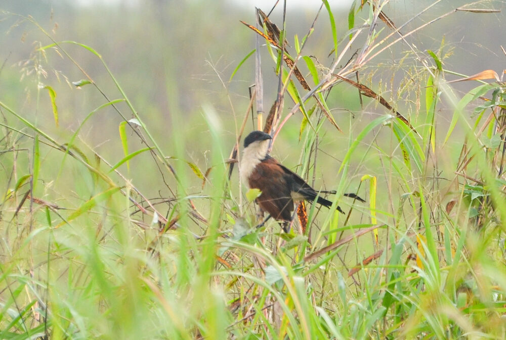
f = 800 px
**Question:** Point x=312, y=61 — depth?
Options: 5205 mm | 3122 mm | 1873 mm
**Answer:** 1873 mm

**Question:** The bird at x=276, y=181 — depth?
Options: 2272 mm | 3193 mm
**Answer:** 2272 mm

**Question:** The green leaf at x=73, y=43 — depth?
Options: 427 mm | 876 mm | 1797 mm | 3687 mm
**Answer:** 1797 mm

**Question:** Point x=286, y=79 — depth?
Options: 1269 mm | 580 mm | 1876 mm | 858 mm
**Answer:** 1876 mm

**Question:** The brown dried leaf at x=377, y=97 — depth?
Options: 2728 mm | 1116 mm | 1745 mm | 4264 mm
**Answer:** 1745 mm

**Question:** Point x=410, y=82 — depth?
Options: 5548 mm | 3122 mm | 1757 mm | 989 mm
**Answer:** 1757 mm

